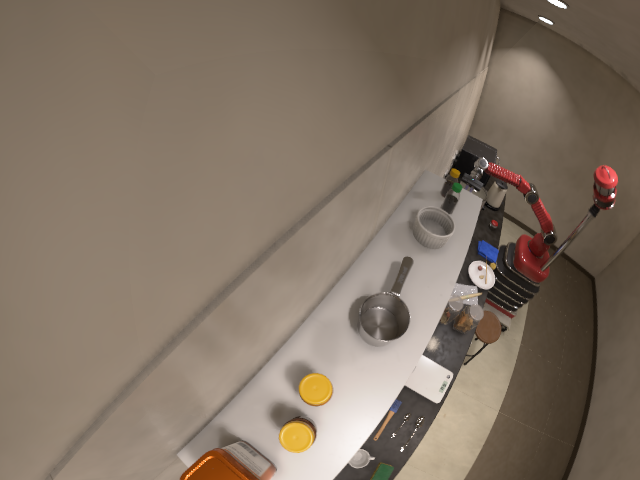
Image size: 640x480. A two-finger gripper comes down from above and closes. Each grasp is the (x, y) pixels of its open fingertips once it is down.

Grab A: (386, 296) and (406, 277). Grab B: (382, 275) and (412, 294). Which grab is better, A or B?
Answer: B

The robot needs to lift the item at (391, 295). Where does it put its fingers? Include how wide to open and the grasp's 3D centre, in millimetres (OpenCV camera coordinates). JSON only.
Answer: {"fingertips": [[380, 280], [409, 302]], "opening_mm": 66, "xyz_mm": [130, 89, 404]}

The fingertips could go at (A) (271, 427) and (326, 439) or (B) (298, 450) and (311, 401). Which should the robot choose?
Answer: A

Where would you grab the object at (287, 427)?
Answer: [[277, 420], [319, 446]]

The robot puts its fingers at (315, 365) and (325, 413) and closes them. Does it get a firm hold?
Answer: Yes

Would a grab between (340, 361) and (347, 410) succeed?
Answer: No

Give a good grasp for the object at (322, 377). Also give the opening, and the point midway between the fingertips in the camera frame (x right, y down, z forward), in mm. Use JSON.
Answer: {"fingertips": [[292, 395], [338, 383]], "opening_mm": 59, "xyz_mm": [-5, 185, 261]}

